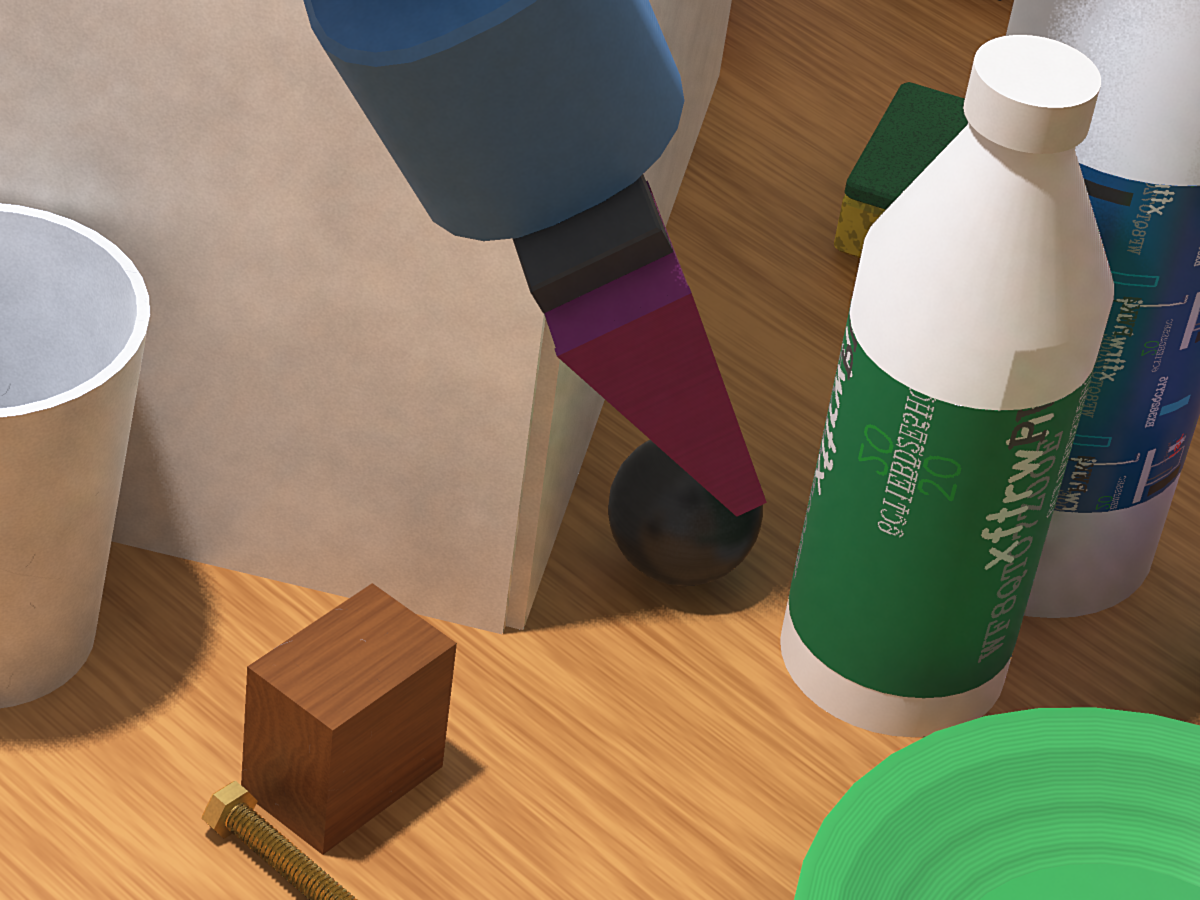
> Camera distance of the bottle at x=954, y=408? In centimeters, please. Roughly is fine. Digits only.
73
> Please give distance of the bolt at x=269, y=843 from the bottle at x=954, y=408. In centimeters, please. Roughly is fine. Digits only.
20
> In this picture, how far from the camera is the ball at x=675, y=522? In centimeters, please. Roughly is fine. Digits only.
81
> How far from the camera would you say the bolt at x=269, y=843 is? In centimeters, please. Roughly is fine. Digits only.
74
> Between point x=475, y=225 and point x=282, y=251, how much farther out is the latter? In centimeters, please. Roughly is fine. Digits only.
30
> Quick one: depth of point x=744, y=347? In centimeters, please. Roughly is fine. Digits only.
92
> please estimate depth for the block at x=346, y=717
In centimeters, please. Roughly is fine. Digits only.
73
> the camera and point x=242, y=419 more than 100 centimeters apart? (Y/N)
N
